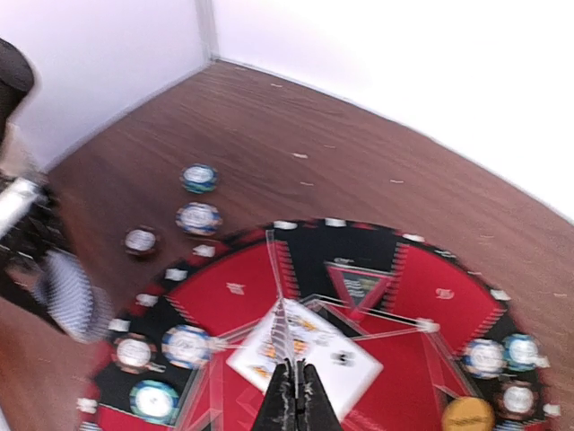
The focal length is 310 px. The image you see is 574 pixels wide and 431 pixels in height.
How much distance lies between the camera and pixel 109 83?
50.5 cm

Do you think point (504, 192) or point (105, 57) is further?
point (105, 57)

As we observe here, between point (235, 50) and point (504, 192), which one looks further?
point (235, 50)

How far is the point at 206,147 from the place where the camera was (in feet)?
1.430

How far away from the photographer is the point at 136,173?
0.404 m

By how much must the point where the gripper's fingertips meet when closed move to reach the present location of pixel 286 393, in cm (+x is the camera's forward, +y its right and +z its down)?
(-2.2, -0.3, -0.7)

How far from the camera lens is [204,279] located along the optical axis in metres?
0.302

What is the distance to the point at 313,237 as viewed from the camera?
335 millimetres

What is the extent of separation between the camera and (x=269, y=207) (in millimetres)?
364

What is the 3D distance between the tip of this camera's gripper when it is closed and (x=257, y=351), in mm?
182

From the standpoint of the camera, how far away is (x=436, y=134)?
465 millimetres

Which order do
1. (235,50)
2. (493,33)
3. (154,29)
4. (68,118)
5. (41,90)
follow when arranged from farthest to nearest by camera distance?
(235,50), (154,29), (68,118), (41,90), (493,33)

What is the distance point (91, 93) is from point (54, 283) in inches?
18.38

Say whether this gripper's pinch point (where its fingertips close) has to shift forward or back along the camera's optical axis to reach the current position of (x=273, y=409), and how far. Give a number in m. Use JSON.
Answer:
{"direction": "back", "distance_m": 0.029}

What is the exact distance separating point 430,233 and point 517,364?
18.6 centimetres

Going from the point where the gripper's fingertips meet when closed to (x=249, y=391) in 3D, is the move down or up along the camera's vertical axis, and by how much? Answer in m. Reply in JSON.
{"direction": "down", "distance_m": 0.102}

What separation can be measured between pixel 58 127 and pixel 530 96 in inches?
31.68

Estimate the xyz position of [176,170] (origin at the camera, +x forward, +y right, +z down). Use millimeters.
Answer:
(406, -162, -60)

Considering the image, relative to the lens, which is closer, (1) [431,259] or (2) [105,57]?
(1) [431,259]

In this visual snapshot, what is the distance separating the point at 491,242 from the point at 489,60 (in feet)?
0.851

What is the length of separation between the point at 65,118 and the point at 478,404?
0.753m

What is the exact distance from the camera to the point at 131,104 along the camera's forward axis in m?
0.576

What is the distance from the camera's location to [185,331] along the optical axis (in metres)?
0.253

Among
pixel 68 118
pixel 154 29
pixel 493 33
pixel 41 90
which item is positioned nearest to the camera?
pixel 493 33

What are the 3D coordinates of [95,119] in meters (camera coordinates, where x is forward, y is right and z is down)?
(0.517, -0.402, -0.190)

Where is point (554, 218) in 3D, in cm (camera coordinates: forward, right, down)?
(35.7, 41.8, 0.9)

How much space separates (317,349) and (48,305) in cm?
23.1
